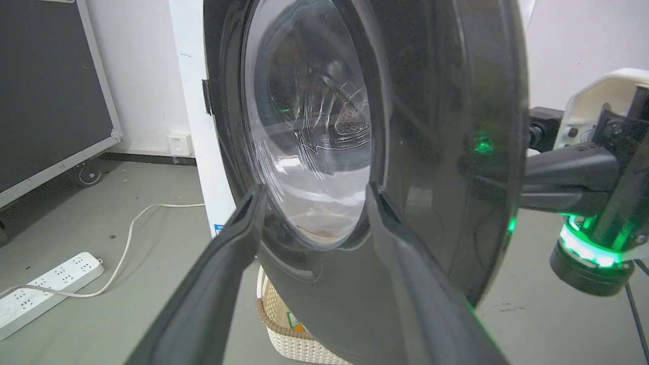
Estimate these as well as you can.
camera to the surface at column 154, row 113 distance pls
108.1cm

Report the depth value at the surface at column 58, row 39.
77.5cm

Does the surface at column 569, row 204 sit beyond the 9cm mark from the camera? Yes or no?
yes

